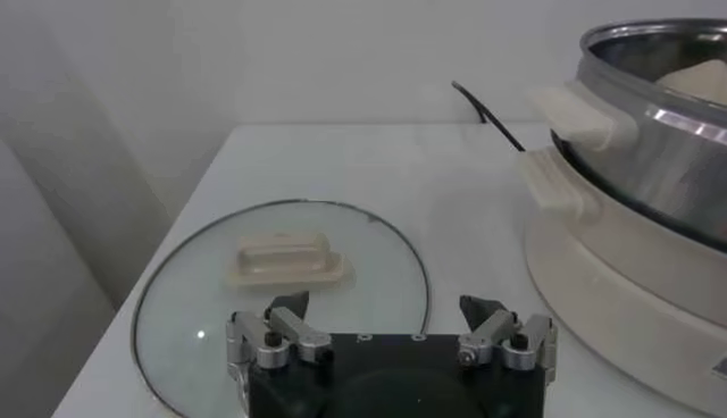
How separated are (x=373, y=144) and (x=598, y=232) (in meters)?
0.382

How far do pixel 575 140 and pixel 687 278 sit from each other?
113 mm

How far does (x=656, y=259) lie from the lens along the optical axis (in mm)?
246

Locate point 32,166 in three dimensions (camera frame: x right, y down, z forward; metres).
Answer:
(-0.624, -0.083, 0.692)

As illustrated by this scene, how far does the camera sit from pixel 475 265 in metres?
0.401

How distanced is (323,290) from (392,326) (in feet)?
0.253

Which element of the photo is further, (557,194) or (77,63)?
(77,63)

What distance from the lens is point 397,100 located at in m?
0.642

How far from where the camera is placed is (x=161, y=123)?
2.136ft

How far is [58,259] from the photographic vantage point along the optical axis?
60.6 cm

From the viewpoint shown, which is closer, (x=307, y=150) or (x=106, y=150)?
(x=307, y=150)

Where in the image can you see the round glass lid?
(375, 257)

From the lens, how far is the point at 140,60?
1.931 feet

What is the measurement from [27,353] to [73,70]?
1.444 ft

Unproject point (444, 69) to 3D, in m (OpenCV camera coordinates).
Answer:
(0.130, -0.230, 0.611)

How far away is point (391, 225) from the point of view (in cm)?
44.2

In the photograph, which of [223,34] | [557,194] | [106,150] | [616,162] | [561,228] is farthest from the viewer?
[106,150]

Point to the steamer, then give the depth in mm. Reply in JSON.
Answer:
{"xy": [648, 148], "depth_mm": 230}

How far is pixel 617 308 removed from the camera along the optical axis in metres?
0.283
